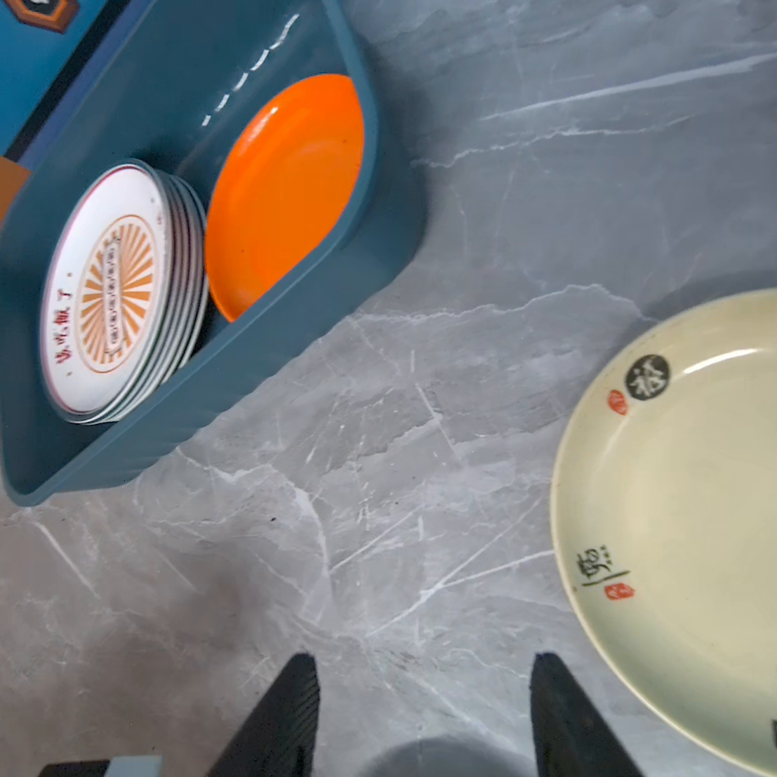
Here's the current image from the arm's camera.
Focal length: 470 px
Is the plastic bin located at column 206, row 60 currently left of the gripper?
yes

In the camera image, which side of the gripper is the orange plate located at column 295, row 159 on: left or right?
left

